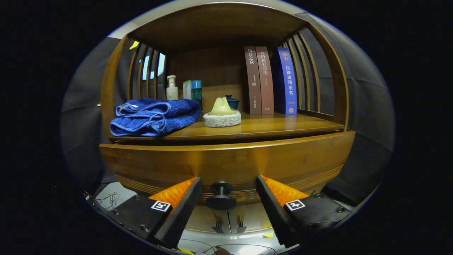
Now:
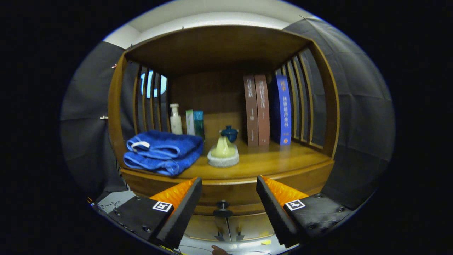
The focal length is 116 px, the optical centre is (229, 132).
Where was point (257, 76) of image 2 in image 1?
[258, 47]
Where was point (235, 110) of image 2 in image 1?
[235, 83]
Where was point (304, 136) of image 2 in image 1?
[311, 107]
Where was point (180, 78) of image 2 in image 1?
[179, 55]
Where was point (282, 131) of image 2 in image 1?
[287, 99]
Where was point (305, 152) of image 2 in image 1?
[314, 119]
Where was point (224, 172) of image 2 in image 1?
[224, 131]
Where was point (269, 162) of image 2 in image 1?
[275, 124]
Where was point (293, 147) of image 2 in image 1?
[300, 116]
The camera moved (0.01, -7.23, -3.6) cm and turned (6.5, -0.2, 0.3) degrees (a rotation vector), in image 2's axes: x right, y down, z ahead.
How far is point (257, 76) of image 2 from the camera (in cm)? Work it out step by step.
Same point in image 1: (258, 47)
Lens distortion: too large to triangulate
Depth: about 33.2 cm
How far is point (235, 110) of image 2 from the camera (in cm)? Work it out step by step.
Same point in image 1: (235, 83)
Lens distortion: too large to triangulate
Depth: about 50.6 cm
